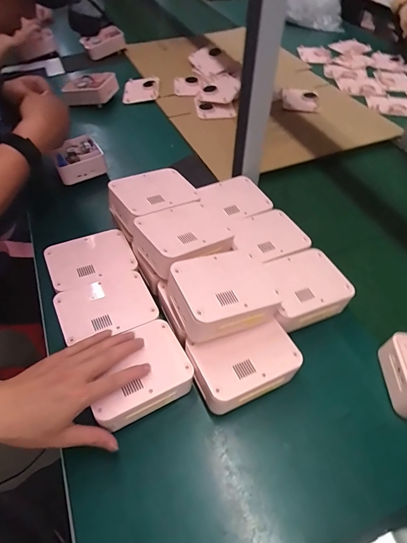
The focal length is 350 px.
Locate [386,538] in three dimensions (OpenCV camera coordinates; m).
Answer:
(0.156, 0.228, 0.295)

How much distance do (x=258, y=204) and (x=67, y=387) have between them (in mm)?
412

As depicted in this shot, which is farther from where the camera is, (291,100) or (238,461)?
(291,100)

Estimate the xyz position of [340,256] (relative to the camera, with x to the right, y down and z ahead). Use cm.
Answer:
(24.1, -2.7, 60.8)

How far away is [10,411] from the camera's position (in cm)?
33.8

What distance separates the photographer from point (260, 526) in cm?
36.9

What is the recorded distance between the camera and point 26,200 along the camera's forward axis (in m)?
0.679

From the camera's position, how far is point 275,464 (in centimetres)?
40.5

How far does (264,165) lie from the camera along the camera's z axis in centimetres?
70.2

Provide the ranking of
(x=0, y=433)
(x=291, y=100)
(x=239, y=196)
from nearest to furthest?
1. (x=0, y=433)
2. (x=239, y=196)
3. (x=291, y=100)

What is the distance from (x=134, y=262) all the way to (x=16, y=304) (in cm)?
37.8

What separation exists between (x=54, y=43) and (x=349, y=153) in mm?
1070

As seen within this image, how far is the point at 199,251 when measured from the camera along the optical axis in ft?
1.537

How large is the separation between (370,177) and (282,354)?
21.26 inches

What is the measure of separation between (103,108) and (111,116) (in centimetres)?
3.1

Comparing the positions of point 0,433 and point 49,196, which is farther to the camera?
point 49,196

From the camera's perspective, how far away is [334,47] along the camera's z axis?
113.1 centimetres

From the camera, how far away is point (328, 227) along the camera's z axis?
0.672m

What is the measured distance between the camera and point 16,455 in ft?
2.122

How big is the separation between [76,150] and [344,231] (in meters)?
0.586

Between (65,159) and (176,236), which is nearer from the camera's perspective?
(176,236)

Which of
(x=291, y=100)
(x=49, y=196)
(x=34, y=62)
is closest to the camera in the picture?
(x=49, y=196)

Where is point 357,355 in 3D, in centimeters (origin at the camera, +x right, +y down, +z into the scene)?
(21.6, 11.8, 48.6)
